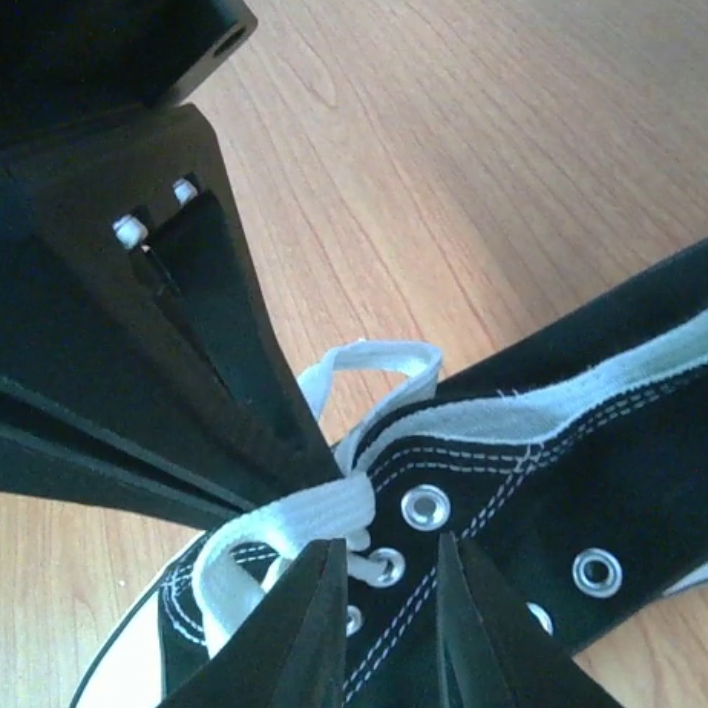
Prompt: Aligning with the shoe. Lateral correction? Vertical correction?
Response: Right 5.2 cm, up 0.9 cm

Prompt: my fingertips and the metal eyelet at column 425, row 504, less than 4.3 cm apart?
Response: Yes

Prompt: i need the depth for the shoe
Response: 11.2 cm

